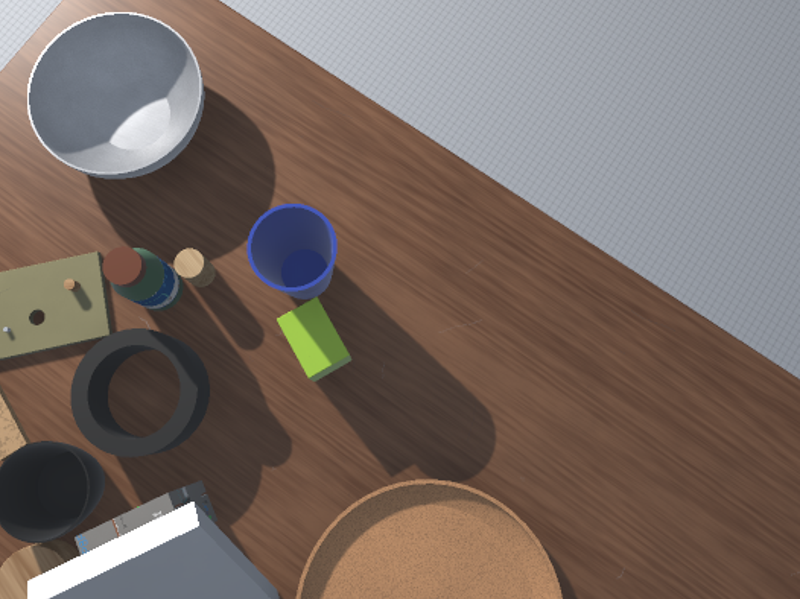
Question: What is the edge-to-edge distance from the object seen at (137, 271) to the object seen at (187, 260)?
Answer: around 0.5 cm

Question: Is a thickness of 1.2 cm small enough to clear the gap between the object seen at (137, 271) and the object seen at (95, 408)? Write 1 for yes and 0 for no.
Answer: 1

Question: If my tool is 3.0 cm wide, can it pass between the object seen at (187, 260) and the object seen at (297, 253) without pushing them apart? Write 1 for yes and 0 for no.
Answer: 1

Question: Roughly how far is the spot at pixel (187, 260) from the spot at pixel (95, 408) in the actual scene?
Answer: around 14.4 cm

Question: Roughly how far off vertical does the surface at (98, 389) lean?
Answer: around 0°

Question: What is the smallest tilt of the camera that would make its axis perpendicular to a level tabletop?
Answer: around 9°

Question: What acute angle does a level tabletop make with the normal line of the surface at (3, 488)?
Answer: around 5°

